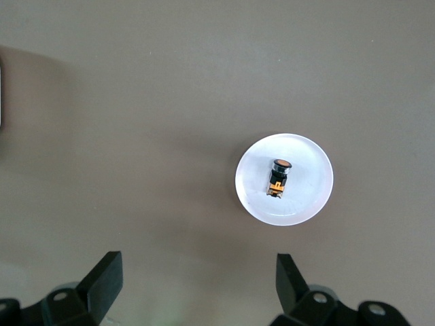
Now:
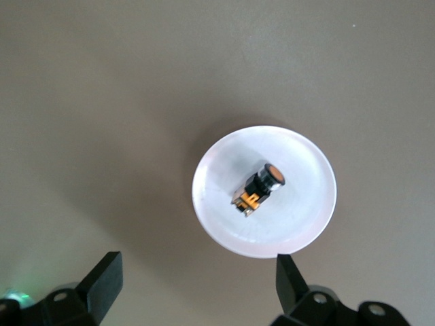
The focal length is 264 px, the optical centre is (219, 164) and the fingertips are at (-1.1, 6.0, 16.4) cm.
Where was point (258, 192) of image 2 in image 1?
[278, 179]
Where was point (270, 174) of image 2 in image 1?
[279, 165]
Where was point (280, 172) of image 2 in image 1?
[286, 161]
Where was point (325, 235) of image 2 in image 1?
[338, 190]
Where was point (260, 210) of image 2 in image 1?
[287, 190]
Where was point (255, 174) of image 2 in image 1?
[272, 170]
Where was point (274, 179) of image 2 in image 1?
[283, 167]
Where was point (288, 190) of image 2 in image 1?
[298, 169]
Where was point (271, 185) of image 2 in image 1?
[284, 171]
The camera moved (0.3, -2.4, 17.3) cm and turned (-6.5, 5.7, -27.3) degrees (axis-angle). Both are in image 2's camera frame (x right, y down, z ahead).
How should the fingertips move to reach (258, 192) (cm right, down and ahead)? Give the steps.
In image 1: (278, 179)
Lens distortion: small
Without the rotation = (278, 179) rotated by (6.5, -5.7, 27.3) degrees = (245, 169)
Disparity in y = 169 - 192 = -23 px
Pixels from centre = 169 - 164 = 5 px
Depth = (focal length * move down - pixels from centre * move ahead) / disparity = (264 * (-2.4) - 5 * 17.3) / (-23) = (-633.6 - 86.5) / (-23) = -720.1 / (-23) = 31.3 cm
Right of the camera = (x - centre x) * depth / focal length = (258 - 219) * 31.3 / 264 = 4.6 cm
Down from the camera = (y - centre y) * depth / focal length = (192 - 164) * 31.3 / 264 = 3.3 cm
From the fingertips = (right, down, depth) - fingertips = (4.6, 3.3, 31.3) - (-1.1, 6.0, 16.4) = (5.7, -2.7, 14.9) cm
Would closing now pinch that exact spot? no
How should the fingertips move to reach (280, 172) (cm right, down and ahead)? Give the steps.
In image 1: (286, 161)
Lens distortion: small
Without the rotation = (286, 161) rotated by (6.5, -5.7, 27.3) degrees = (261, 157)
Disparity in x = 261 - 280 = -19 px
Pixels from centre = 261 - 219 = 42 px
Depth = (focal length * move right - pixels from centre * move ahead) / disparity = (264 * 0.3 - 42 * 17.3) / (-19) = (79.2 - 726.6) / (-19) = -647.4 / (-19) = 34.1 cm
Right of the camera = (x - centre x) * depth / focal length = (280 - 219) * 34.1 / 264 = 7.9 cm
Down from the camera = (y - centre y) * depth / focal length = (172 - 164) * 34.1 / 264 = 1.0 cm
From the fingertips = (right, down, depth) - fingertips = (7.9, 1.0, 34.1) - (-1.1, 6.0, 16.4) = (9.0, -5.0, 17.7) cm
Would closing now pinch that exact spot? no
